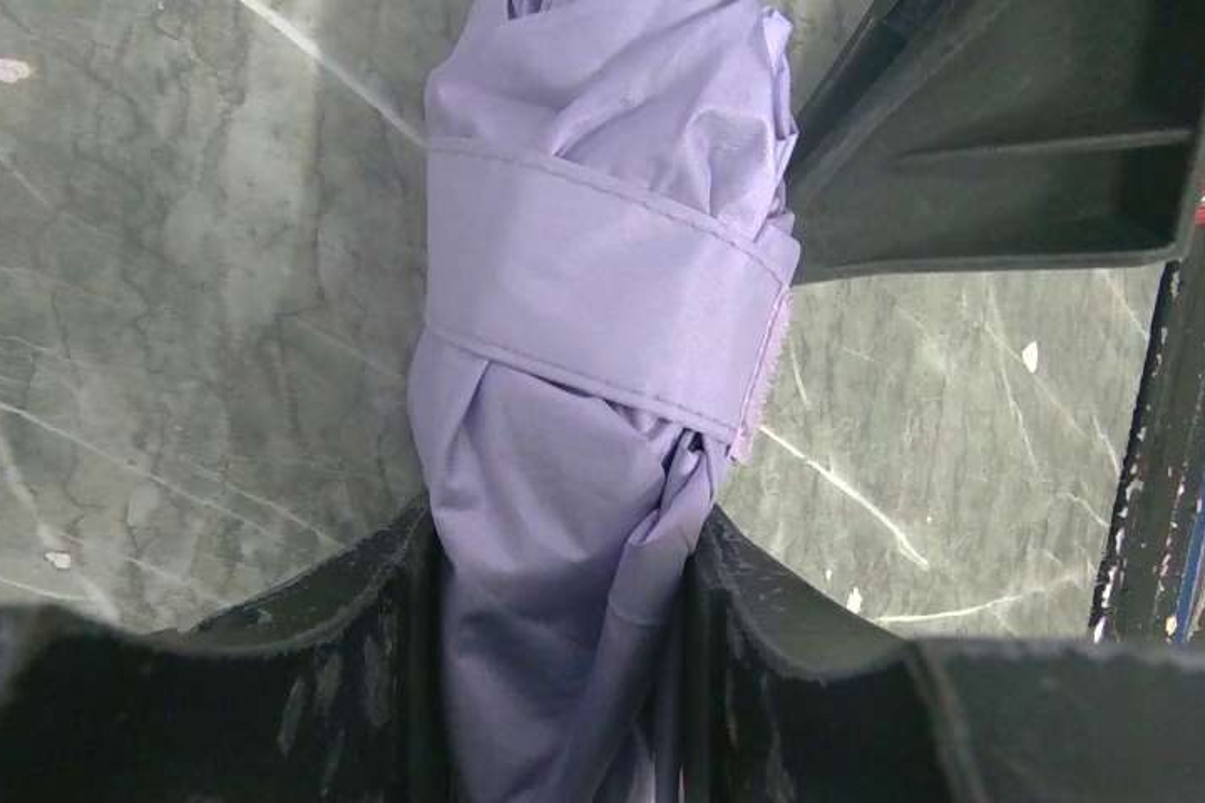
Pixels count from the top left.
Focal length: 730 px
1. Ignore everything else; how wide is the fabric wrap strap near column 599, row 285 in cm? Round it.
About 3 centimeters, judging by the image.
2. How long is the fabric wrap strap near column 599, row 285 from one end to the other in cm? Round it.
6 centimeters.
